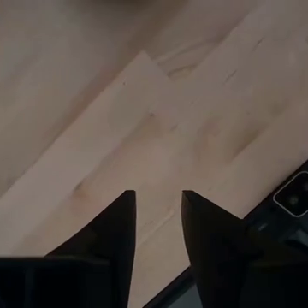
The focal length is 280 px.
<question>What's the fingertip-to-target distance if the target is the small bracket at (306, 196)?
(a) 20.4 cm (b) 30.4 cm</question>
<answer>(a) 20.4 cm</answer>
